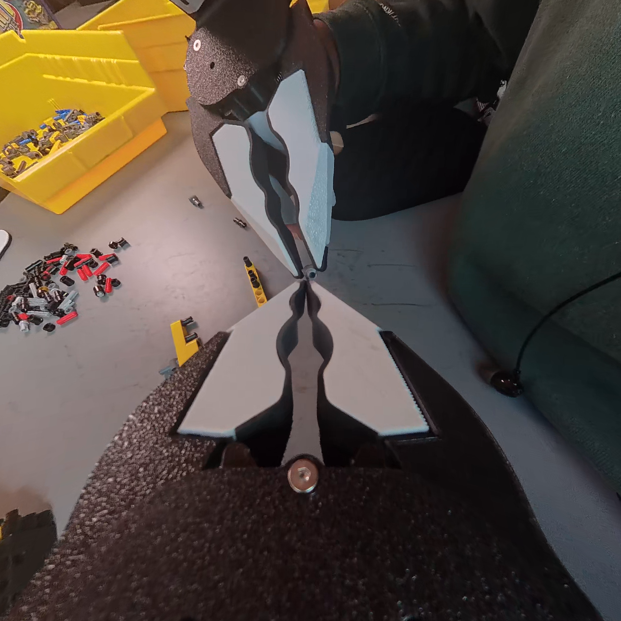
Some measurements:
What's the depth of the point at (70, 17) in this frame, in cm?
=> 60.6 cm
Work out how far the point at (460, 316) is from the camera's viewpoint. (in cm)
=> 18.2 cm
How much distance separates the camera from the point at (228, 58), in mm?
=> 147 mm
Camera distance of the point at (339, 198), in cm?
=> 23.5 cm
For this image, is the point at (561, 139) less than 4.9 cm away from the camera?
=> no
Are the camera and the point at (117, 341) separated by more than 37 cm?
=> no
